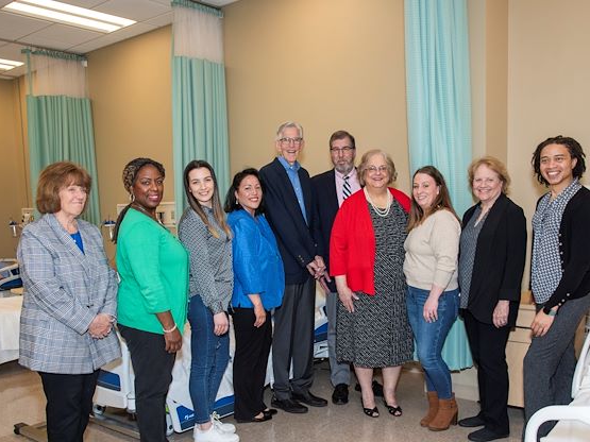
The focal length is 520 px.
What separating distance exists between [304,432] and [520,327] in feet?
4.34

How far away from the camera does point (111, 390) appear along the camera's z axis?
9.40 feet

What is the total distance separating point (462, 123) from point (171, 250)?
1.88 metres

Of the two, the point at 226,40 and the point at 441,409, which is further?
the point at 226,40

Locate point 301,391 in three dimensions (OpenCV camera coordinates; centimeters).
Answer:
(4, 105, 320)

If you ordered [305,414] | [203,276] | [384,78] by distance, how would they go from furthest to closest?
[384,78], [305,414], [203,276]

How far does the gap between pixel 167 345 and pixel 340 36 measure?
8.75 ft

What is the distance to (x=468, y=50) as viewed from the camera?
3122 millimetres

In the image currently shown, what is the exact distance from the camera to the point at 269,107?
4407 millimetres

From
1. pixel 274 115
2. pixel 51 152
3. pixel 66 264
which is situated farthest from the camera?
pixel 51 152

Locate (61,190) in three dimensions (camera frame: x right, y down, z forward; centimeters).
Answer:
(-93, -12, 206)

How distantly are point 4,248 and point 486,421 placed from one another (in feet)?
21.7

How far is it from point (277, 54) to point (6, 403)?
3255mm

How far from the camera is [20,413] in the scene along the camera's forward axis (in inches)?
129

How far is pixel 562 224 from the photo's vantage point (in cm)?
230

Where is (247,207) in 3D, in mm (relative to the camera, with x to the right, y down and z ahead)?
(-262, -73, 2852)

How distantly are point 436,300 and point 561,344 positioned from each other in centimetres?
59

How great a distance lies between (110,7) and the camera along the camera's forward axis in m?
4.42

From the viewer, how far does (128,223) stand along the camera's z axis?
2.19m

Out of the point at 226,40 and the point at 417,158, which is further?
the point at 226,40

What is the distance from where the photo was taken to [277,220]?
9.83 feet

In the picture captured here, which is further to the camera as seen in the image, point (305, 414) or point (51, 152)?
point (51, 152)

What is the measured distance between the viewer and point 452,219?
2.69m
